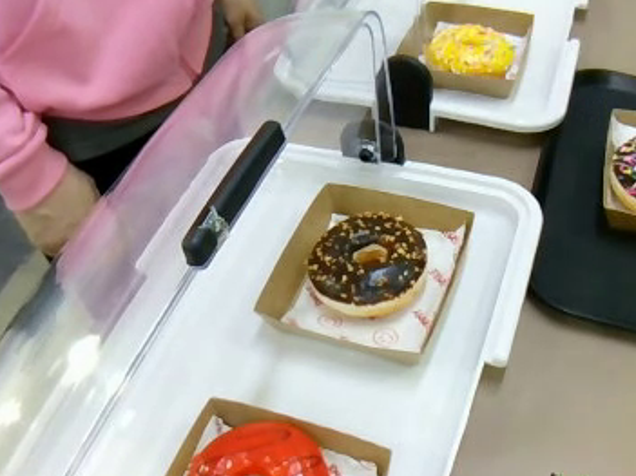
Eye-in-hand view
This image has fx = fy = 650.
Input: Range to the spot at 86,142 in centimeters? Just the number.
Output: 64
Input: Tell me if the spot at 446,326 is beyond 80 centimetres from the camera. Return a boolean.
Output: false
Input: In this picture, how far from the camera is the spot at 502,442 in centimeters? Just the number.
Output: 41
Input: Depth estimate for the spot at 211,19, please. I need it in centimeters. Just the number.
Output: 69
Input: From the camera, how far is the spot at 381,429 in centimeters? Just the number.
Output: 43
